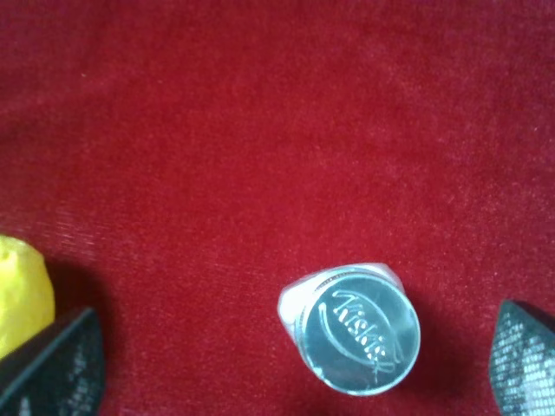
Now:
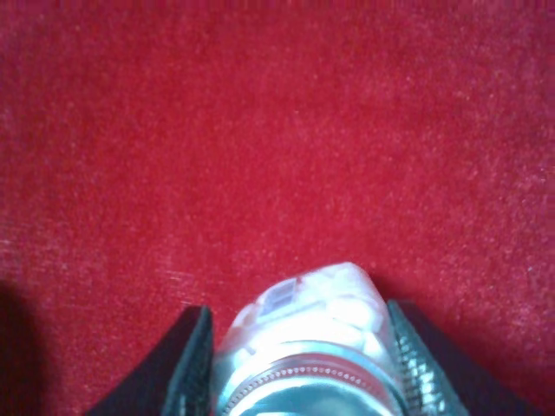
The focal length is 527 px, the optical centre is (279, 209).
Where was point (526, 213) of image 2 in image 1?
[492, 230]
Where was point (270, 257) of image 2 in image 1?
[294, 255]
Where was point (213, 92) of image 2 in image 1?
[257, 131]
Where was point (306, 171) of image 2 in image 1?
[324, 191]
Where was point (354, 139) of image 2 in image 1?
[361, 169]
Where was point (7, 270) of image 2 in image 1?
[90, 258]
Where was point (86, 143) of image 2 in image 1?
[159, 164]
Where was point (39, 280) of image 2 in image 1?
[115, 266]
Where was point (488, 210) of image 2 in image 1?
[463, 226]
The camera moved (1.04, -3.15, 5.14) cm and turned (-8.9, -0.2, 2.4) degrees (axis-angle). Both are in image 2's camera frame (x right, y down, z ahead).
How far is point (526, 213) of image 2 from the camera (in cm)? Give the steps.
Same point in image 1: (492, 230)
Lens distortion: small
Corrected for the turn = (492, 230) rotated by (8.9, 0.2, -2.4) degrees = (495, 139)
Parallax in y = 139 − 213 = -74 px
Pixels from centre = 139 − 209 = -70 px
Depth = (focal length × move down − pixels from centre × move ahead) ÷ parallax = (527 × (-3.15) − (-70) × 5.14) ÷ (-74) = (-1660.05 − (-359.8)) ÷ (-74) = -1300.25 ÷ (-74) = 17.6 cm
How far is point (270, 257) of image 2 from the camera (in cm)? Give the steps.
Same point in image 1: (294, 255)
Lens distortion: small
Corrected for the turn = (294, 255) rotated by (8.9, 0.2, -2.4) degrees = (296, 172)
Parallax in y = 172 − 257 = -85 px
Pixels from centre = 172 − 209 = -37 px
Depth = (focal length × move down − pixels from centre × move ahead) ÷ parallax = (527 × (-3.15) − (-37) × 5.14) ÷ (-85) = (-1660.05 − (-190.18)) ÷ (-85) = -1469.87 ÷ (-85) = 17.3 cm
